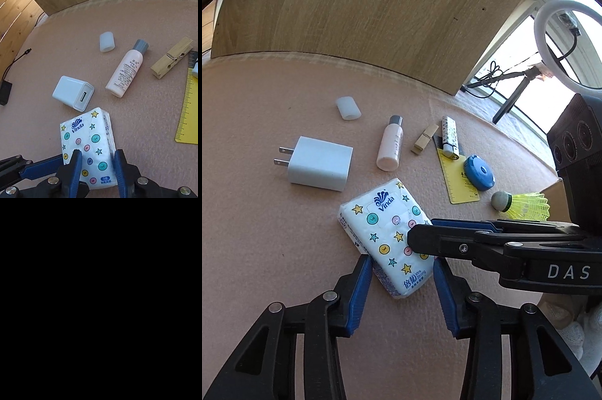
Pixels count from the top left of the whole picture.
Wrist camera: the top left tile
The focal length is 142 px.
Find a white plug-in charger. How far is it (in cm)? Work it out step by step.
Pixel: (73, 93)
Endpoints: (66, 105), (79, 80)
Apparent span = sqrt((79 - 66)**2 + (105 - 80)**2) = 28 px
True span ~ 3.4 cm
Depth = focal length * true span / apparent span = 142 * 3.4 / 28 = 17.2 cm
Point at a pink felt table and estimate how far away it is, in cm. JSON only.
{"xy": [142, 132], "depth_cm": 13.0}
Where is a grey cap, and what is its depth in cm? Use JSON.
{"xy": [141, 46], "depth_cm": 13.9}
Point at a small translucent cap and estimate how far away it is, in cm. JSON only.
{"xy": [107, 41], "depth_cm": 17.6}
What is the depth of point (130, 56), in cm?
13.9
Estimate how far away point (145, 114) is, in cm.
13.3
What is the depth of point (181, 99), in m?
0.116
